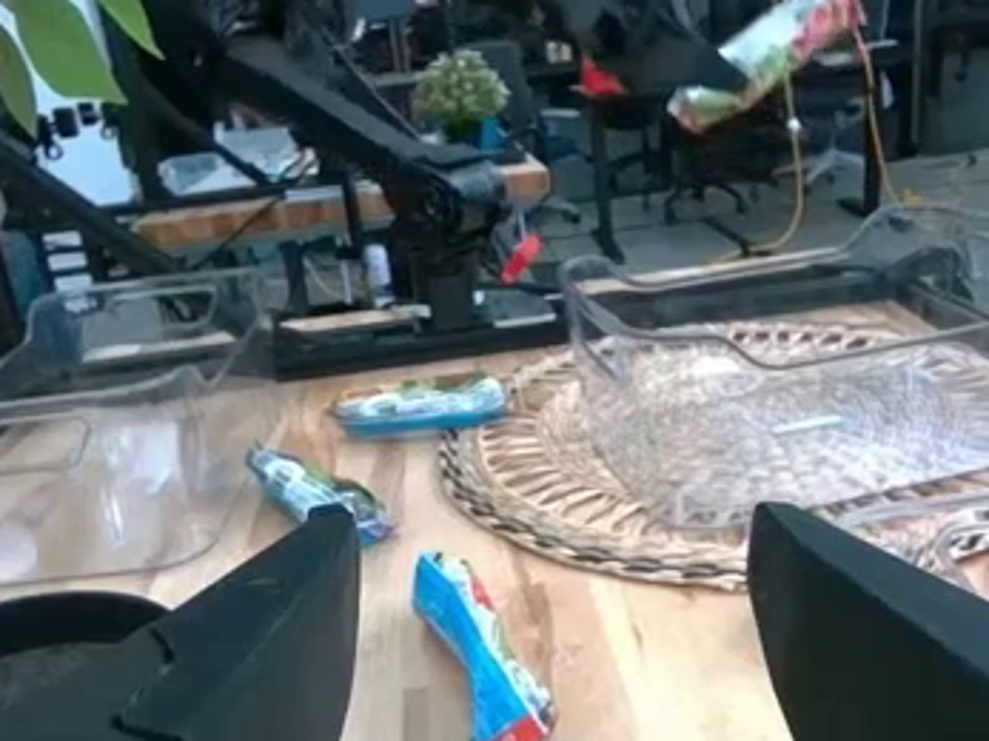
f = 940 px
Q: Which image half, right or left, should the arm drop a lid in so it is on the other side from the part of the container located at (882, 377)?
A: left
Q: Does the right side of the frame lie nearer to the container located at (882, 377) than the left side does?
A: yes
